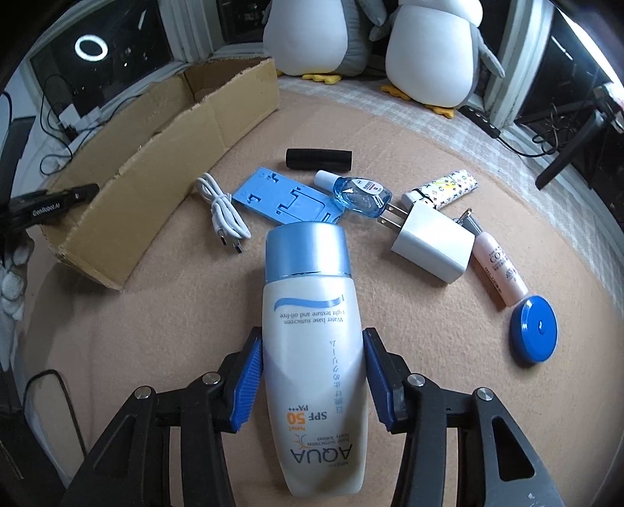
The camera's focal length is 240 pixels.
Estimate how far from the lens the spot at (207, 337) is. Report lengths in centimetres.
13.1 centimetres
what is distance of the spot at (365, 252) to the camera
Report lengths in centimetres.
15.1 centimetres
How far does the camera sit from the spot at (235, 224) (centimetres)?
14.3 centimetres
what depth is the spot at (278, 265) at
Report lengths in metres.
0.108 metres
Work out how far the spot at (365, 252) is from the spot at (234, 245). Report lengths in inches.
3.2 inches
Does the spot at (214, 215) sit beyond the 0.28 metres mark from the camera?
no
